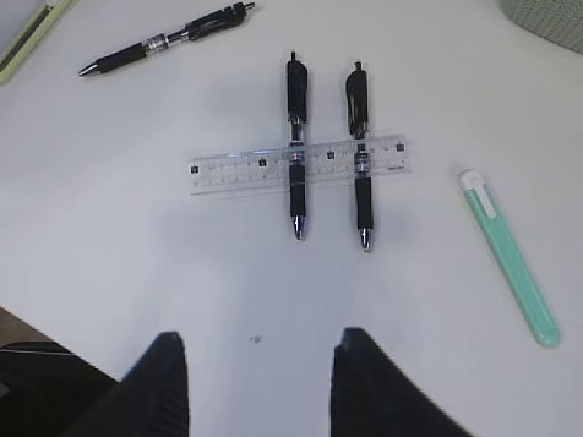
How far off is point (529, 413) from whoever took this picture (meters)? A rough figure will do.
Approximately 0.40 meters
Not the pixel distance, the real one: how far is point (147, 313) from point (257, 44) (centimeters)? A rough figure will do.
Approximately 23 centimeters
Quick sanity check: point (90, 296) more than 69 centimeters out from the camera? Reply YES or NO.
NO
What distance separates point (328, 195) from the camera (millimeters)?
Approximately 441 millimeters
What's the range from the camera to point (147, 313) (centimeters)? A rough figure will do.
Approximately 42 centimeters
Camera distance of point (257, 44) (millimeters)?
Approximately 477 millimeters
